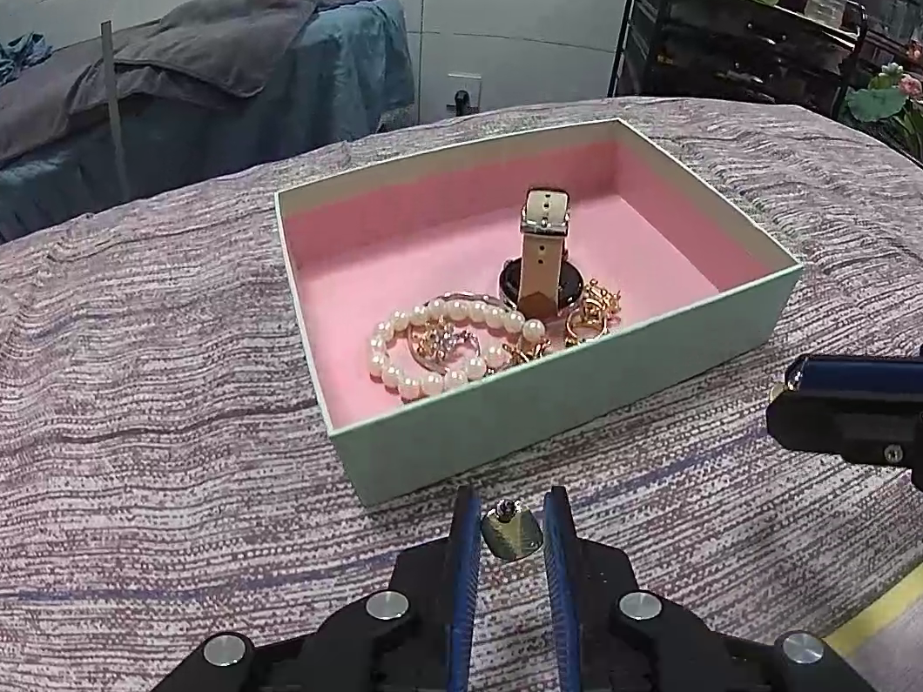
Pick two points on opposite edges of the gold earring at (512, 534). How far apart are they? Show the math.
True size ≈ 1.4 cm
Opposite edges: (497, 503), (524, 557)
Size in pixels = √((524 − 497)² + (557 − 503)²) = 60 px
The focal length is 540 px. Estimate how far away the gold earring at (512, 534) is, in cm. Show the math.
Distance from the camera = focal length × true size ÷ size in pixels = 540 × 1.4 ÷ 60 = 12.6 cm
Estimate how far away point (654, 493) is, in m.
0.18
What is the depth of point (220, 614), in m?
0.15
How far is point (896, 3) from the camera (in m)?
2.85
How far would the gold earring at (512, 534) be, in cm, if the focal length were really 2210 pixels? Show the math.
Distance from the camera = focal length × true size ÷ size in pixels = 2210 × 1.4 ÷ 60 = 51.6 cm
